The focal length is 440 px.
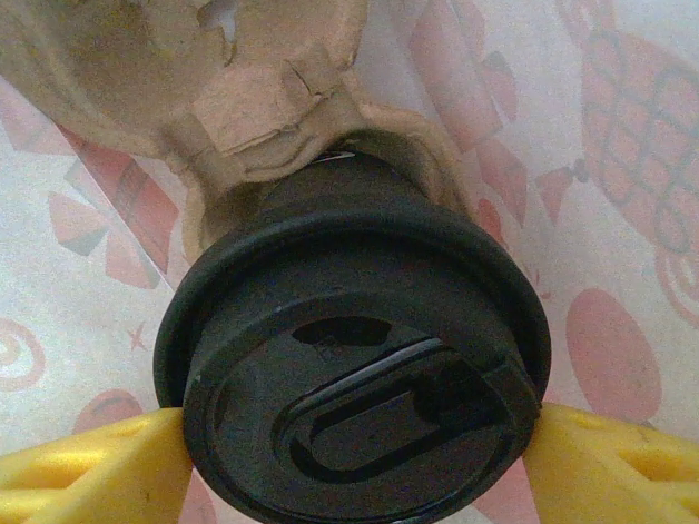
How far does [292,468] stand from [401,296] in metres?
0.049

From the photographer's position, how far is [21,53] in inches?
4.56

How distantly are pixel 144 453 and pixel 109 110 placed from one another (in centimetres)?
10.5

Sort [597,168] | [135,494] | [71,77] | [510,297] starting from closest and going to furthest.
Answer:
1. [135,494]
2. [510,297]
3. [71,77]
4. [597,168]

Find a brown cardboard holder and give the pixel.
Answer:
(263, 96)

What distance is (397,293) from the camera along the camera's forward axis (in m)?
0.073

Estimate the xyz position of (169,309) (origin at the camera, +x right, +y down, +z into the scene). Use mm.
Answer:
(-37, 10, 89)

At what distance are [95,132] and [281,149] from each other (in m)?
0.056

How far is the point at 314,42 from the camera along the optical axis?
0.129 meters

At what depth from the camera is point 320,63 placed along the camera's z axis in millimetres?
131

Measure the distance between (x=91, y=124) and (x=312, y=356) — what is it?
0.105 m

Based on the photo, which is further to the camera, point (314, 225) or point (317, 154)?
point (317, 154)

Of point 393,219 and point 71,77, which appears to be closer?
point 393,219

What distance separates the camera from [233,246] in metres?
0.084

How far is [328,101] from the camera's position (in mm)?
136

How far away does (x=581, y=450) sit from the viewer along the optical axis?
0.070 metres

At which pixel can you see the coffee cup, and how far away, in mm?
(352, 329), 78 mm

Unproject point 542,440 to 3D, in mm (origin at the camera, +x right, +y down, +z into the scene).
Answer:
(38, 35, 84)

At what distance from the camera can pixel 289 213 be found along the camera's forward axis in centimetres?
8.5
